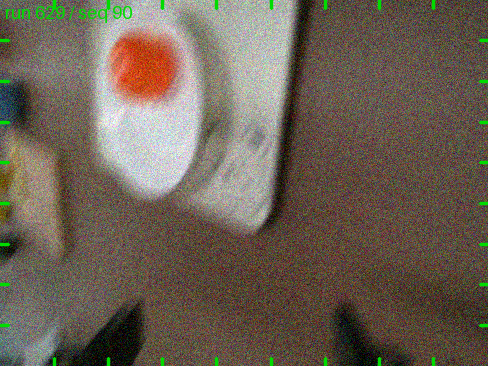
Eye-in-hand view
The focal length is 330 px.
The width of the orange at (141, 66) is 7 centimeters.
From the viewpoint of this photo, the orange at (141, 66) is 35 centimeters away.
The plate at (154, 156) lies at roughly 45 centimeters from the camera.
